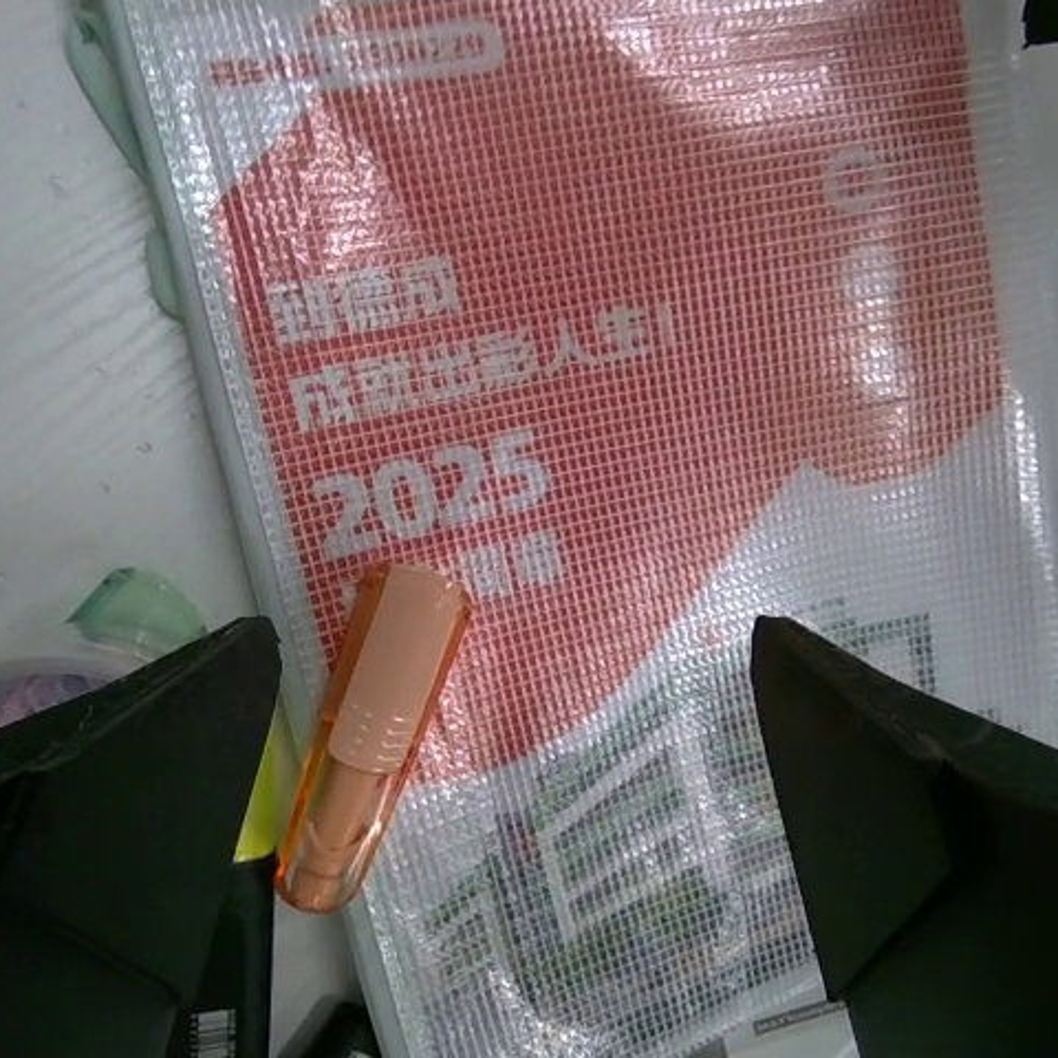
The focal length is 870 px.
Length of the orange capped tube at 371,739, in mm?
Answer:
~86 mm
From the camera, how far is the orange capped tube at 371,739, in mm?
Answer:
~201 mm
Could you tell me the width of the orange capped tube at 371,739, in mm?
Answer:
~24 mm
